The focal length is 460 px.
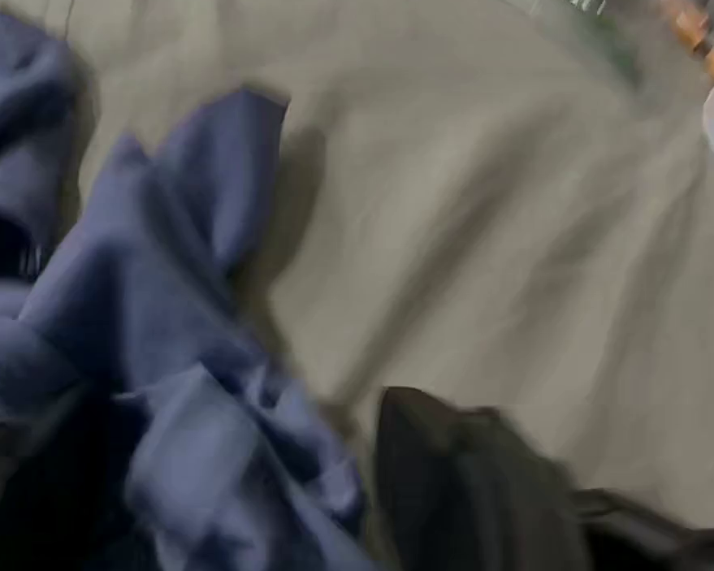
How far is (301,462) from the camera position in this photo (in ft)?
0.383

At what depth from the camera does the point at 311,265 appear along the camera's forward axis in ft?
0.494

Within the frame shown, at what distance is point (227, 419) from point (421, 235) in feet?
0.310

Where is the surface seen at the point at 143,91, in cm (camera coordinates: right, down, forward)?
(-8.8, -8.1, 16.6)

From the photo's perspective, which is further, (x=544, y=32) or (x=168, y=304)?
(x=544, y=32)

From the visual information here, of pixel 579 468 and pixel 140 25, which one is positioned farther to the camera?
pixel 140 25

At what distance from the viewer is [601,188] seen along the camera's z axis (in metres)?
0.202

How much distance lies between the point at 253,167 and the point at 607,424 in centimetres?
15.6

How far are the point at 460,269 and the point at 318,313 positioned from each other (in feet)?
0.178

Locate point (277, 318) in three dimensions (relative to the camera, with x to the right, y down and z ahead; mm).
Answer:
(-24, 10, 140)

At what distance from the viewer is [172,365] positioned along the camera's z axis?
115mm

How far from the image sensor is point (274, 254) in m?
0.149

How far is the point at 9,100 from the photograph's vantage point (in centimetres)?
12.5

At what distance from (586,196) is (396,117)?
0.312 ft

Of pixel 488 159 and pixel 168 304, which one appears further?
pixel 488 159

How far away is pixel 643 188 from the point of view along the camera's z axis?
211 millimetres

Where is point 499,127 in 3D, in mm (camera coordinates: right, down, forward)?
(69, -69, 202)

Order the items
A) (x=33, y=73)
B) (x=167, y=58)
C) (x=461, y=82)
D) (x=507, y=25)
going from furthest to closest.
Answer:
(x=507, y=25)
(x=461, y=82)
(x=167, y=58)
(x=33, y=73)

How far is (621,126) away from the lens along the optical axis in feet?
0.756

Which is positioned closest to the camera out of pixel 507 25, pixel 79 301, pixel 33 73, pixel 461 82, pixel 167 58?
pixel 79 301

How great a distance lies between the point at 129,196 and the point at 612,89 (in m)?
0.276

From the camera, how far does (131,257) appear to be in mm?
110

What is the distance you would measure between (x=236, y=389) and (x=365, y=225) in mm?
74
